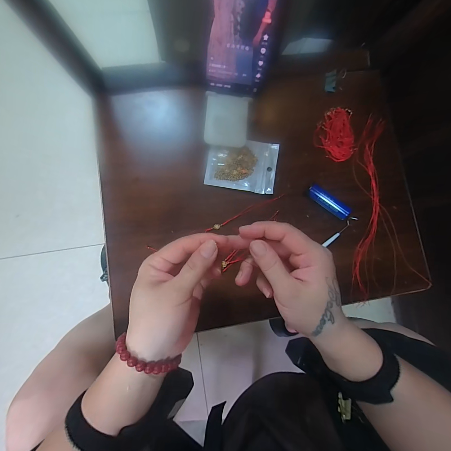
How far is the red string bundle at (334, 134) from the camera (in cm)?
38.0
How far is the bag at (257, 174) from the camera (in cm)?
36.3
